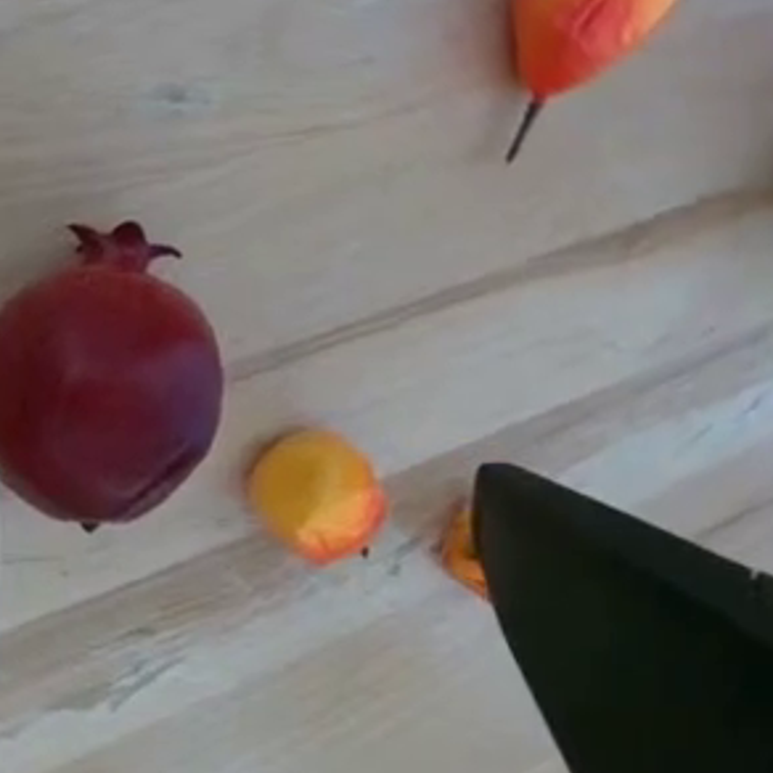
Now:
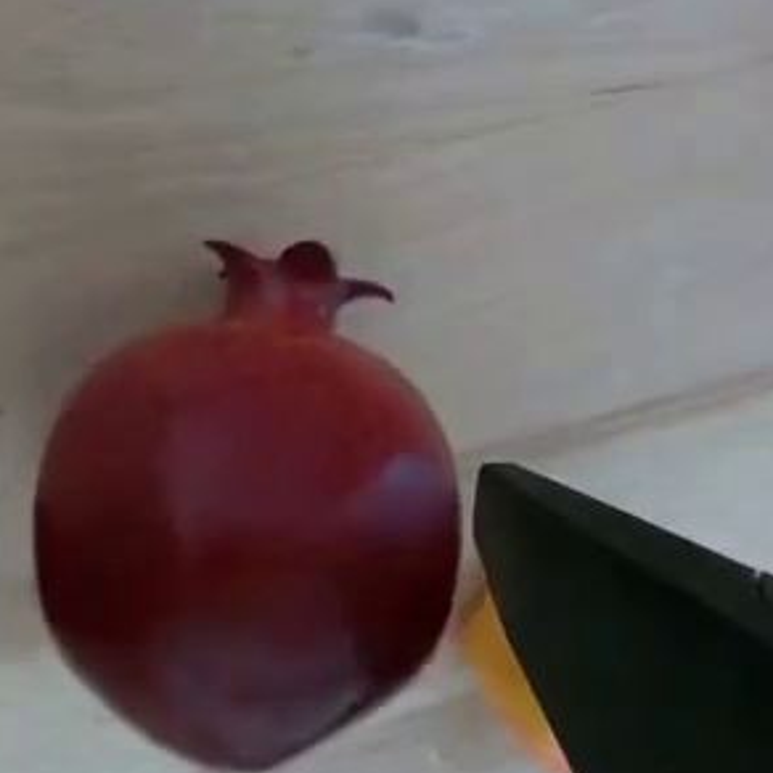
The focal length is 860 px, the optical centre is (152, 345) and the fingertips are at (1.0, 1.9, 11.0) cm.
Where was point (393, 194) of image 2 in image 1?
[178, 195]
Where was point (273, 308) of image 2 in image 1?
[111, 262]
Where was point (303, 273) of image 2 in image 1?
[126, 240]
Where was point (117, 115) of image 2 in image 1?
[12, 151]
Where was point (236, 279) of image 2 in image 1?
[88, 248]
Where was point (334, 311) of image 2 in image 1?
[147, 262]
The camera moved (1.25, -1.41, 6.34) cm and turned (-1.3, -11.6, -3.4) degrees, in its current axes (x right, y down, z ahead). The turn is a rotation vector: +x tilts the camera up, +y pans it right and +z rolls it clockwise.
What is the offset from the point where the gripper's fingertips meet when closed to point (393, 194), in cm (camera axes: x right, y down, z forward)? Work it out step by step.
Match in image 1: (178, 195)
Lens distortion: small
With the camera's turn undone = (178, 195) rotated by (1.3, 11.6, 3.4) degrees = (366, 177)
Shift in x = 366 - 393 = -27 px
Pixels from centre = 366 - 152 = 214 px
Depth = (focal length * move right - pixels from centre * move ahead) / shift = (860 * 1.25 - 214 * 6.34) / (-27) = (1075 - 1356.76) / (-27) = -281.76 / (-27) = 10.4 cm
Right of the camera = (x - centre x) * depth / focal length = (393 - 152) * 10.4 / 860 = 2.9 cm
Down from the camera = (y - centre y) * depth / focal length = (194 - 345) * 10.4 / 860 = -1.8 cm
From the fingertips = (right, down, depth) - fingertips = (2.9, -1.8, 10.4) - (1.0, 1.9, 11.0) = (1.9, -3.7, -0.6) cm
Would closing now pinch that exact spot? no
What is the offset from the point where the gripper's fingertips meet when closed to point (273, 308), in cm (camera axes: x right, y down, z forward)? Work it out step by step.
Match in image 1: (111, 262)
Lens distortion: small
With the camera's turn undone = (111, 262) rotated by (1.3, 11.6, 3.4) degrees = (292, 244)
Shift in y = 244 - 308 = -64 px
Pixels from centre = 244 - 345 = -101 px
Depth = (focal length * move down - pixels from centre * move ahead) / shift = (860 * (-1.41) - (-101) * 6.34) / (-64) = (-1212.6 - (-640.34)) / (-64) = -572.26 / (-64) = 8.9 cm
Right of the camera = (x - centre x) * depth / focal length = (273 - 152) * 8.9 / 860 = 1.3 cm
Down from the camera = (y - centre y) * depth / focal length = (308 - 345) * 8.9 / 860 = -0.4 cm
From the fingertips = (right, down, depth) - fingertips = (1.3, -0.4, 8.9) - (1.0, 1.9, 11.0) = (0.3, -2.3, -2.1) cm
Would closing now pinch that exact spot? no
